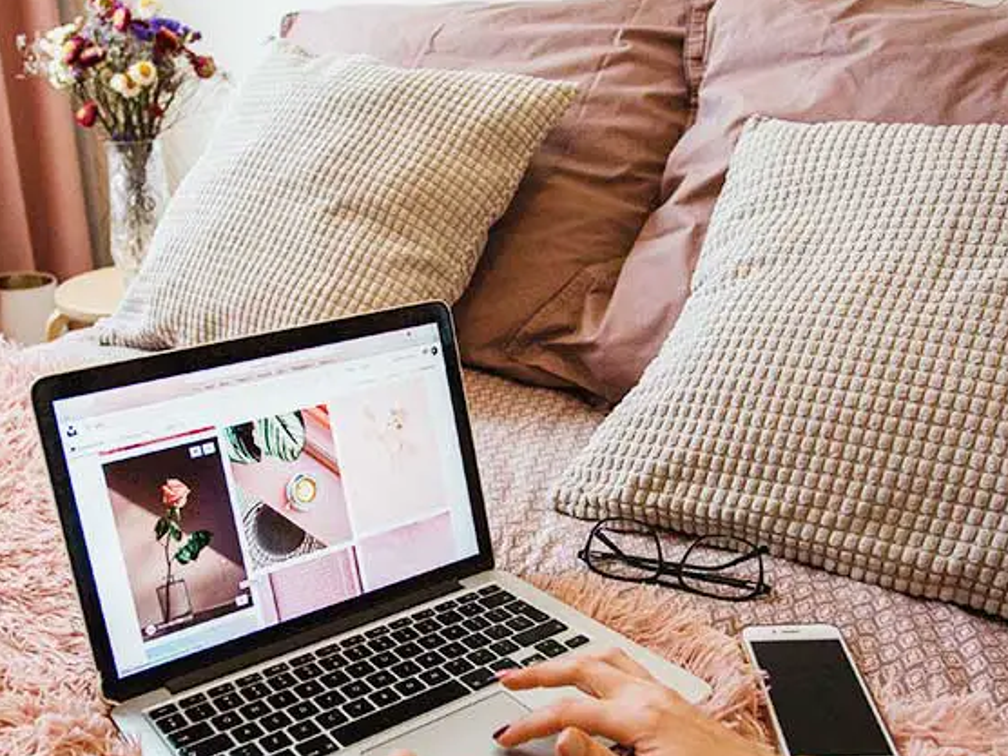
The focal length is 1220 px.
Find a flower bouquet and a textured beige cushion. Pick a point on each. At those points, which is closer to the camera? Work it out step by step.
Flower bouquet: at (124, 100), depth ≈ 167.0 cm
Textured beige cushion: at (334, 196), depth ≈ 116.3 cm
Comparison: 116.3 < 167.0
Answer: textured beige cushion
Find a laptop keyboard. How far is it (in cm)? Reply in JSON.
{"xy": [354, 688], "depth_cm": 74.1}
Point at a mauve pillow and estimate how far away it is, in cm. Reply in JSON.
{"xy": [570, 169], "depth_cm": 125.9}
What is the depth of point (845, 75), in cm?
108.8
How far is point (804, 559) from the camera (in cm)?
89.5
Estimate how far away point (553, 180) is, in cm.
126.1
